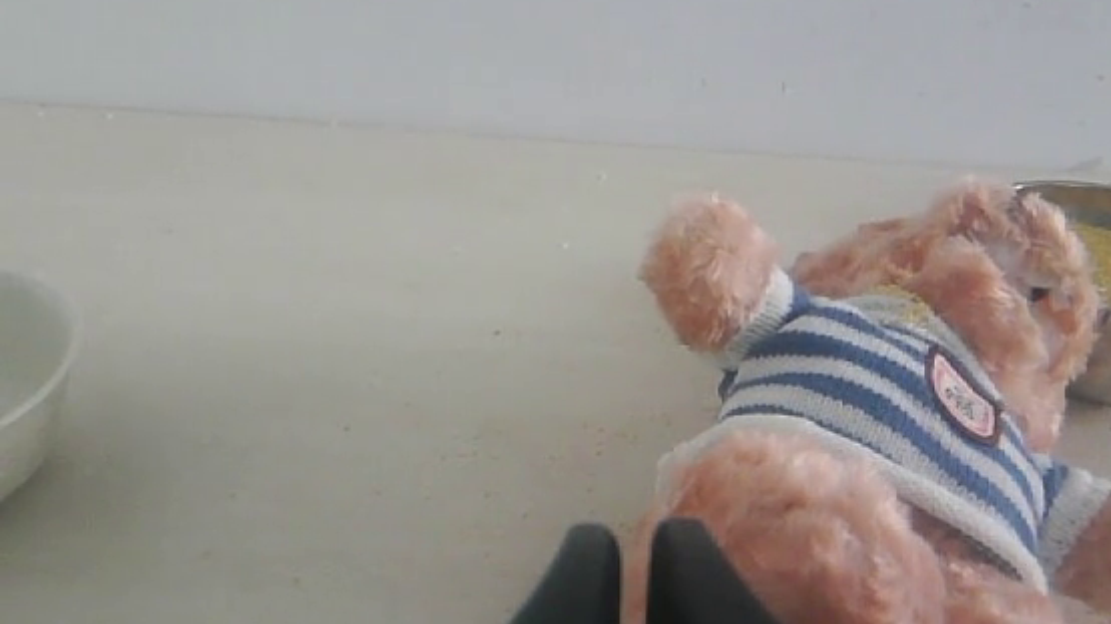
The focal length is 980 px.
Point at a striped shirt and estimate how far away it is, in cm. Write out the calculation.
Position in the image: (867, 374)
Edges: (718, 357), (1107, 489)
Size in the image = sqrt((1107 - 718)**2 + (489 - 357)**2) = 411 px
True size ~ 13.8 cm
Depth = focal length * true size / size in the image = 980 * 13.8 / 411 = 32.9 cm
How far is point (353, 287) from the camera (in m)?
0.50
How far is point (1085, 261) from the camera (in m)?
0.37
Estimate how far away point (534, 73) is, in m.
0.65
